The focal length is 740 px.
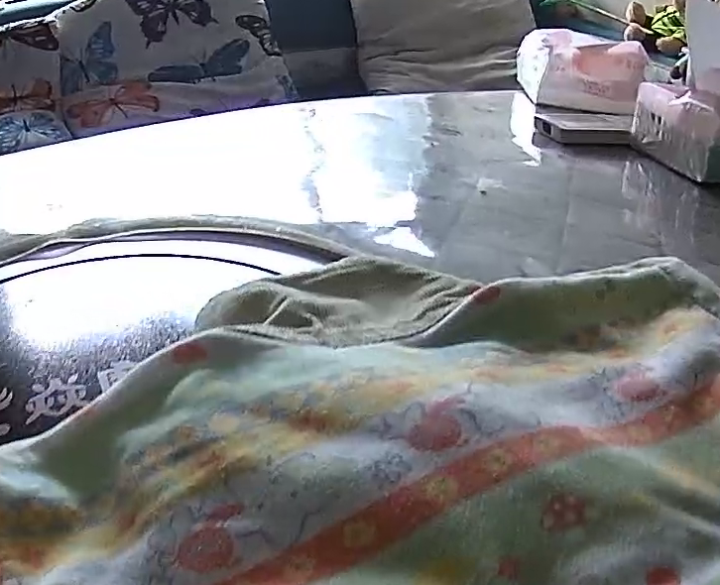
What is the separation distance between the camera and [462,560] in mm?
157

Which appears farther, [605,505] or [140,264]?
[140,264]

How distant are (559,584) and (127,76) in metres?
1.815

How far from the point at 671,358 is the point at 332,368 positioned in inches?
4.47

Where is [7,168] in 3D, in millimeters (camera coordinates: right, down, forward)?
(-246, -101, 483)

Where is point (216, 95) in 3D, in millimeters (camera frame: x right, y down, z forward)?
(-349, -515, 1820)

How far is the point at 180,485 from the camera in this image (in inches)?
6.99

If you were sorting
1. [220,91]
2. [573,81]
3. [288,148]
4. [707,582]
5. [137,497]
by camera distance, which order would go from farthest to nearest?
[220,91]
[573,81]
[288,148]
[137,497]
[707,582]

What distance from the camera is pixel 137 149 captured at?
501 mm

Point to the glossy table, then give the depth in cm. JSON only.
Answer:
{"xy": [479, 168], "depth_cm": 46.7}

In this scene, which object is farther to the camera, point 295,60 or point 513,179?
point 295,60

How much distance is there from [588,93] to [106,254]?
466mm

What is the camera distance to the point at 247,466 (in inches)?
7.17

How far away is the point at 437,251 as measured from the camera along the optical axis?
13.71 inches

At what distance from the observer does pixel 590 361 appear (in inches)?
9.34

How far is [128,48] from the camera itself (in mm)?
1738

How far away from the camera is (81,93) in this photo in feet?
5.572

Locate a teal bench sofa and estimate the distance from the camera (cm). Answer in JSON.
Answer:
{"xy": [309, 17], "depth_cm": 201.5}

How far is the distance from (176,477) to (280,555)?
0.037m

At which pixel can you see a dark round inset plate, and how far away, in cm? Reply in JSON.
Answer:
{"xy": [44, 334], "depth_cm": 28.1}
